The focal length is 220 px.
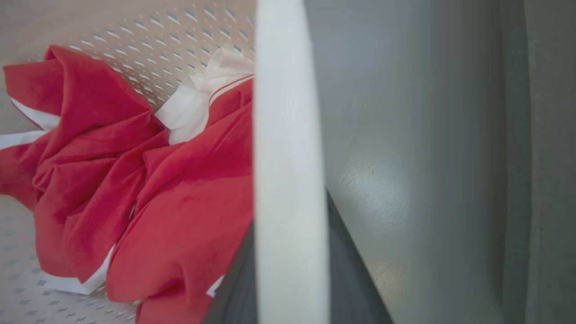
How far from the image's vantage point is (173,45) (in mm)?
154

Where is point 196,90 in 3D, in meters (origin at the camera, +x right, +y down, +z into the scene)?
(-0.079, -0.061, 0.189)

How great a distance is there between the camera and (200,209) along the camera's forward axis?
0.154 metres

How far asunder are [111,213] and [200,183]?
7.9 cm

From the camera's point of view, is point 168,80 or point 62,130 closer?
point 62,130

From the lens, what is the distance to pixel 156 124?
0.650 feet

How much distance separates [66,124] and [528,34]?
0.329m

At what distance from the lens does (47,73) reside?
145 mm

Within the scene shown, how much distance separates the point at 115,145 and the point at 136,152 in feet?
0.051

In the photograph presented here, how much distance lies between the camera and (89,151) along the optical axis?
0.162m

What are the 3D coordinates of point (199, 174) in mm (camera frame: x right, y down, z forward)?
(-67, 11, 166)

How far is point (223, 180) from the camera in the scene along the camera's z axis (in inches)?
6.39

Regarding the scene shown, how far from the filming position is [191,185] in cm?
16.5

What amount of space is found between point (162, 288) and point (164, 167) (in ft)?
0.276

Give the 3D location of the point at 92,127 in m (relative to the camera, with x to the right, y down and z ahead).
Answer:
(-0.149, -0.025, 0.161)

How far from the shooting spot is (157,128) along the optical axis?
0.655ft

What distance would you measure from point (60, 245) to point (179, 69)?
0.163 m

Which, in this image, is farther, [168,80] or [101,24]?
[168,80]

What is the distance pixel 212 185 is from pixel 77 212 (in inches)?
4.28

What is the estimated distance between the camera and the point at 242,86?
16.2 cm
